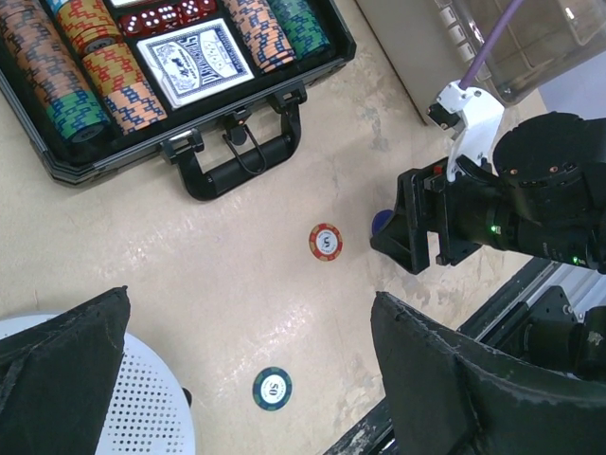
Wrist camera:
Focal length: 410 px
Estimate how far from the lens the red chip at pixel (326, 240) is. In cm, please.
It's roughly 44 cm from the lens.
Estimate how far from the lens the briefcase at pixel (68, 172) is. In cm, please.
It's roughly 28 cm from the lens.
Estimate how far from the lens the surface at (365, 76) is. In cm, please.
It's roughly 50 cm from the lens.
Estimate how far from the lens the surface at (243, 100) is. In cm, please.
It's roughly 36 cm from the lens.
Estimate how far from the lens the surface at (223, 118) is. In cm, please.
It's roughly 35 cm from the lens.
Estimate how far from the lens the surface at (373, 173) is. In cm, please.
It's roughly 48 cm from the lens.
